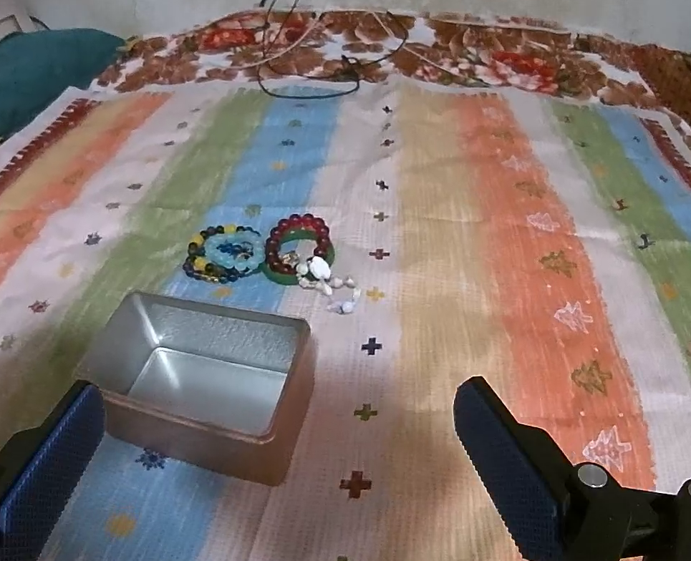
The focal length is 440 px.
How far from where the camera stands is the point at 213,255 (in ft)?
1.424

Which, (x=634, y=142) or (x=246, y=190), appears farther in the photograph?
(x=634, y=142)

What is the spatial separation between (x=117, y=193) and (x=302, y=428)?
41.6 centimetres

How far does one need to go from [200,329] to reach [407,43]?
2.632ft

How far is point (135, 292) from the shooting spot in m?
0.301

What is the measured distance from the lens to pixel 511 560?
21.7cm

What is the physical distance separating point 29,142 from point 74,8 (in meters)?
0.606

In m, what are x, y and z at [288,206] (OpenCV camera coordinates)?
(-0.062, -0.083, 0.484)

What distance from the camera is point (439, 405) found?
0.307 m

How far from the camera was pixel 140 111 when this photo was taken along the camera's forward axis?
71.7 cm

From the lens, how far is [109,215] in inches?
19.10

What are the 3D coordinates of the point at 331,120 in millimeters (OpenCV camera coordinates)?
(-17, -246, 649)

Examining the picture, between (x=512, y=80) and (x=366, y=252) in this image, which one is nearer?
(x=366, y=252)

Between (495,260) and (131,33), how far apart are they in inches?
45.17

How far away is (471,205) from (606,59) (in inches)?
27.45

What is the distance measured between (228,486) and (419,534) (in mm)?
126

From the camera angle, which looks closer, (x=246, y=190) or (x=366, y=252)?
(x=366, y=252)

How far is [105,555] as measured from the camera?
20.6 cm

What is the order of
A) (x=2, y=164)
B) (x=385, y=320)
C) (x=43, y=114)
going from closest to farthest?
(x=385, y=320)
(x=2, y=164)
(x=43, y=114)

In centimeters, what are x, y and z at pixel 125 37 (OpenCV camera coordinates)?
(-60.1, -69.1, 99.3)

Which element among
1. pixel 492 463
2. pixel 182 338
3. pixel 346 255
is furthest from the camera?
pixel 346 255

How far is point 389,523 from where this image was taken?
0.786 ft

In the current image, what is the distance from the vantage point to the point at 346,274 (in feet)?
1.331
